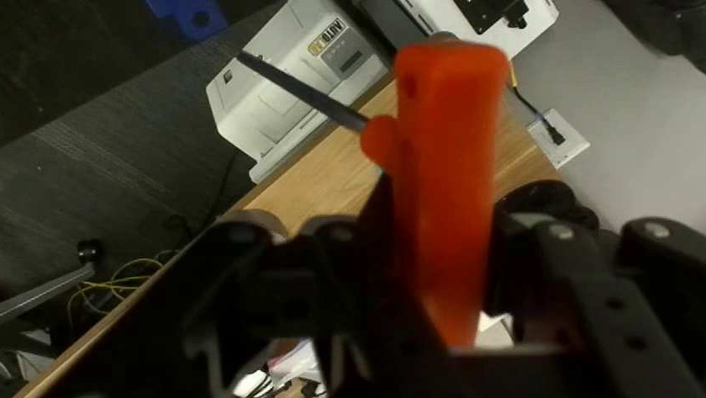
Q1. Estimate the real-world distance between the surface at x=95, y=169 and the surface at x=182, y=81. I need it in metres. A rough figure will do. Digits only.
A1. 0.35

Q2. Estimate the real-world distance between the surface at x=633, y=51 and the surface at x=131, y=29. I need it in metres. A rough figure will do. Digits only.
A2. 1.31

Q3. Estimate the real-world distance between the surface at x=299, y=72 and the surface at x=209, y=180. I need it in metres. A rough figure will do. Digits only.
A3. 0.53

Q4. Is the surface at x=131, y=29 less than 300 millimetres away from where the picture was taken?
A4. nope

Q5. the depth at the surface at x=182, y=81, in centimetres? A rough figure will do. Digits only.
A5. 153

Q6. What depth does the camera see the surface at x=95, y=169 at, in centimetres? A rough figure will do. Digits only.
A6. 162

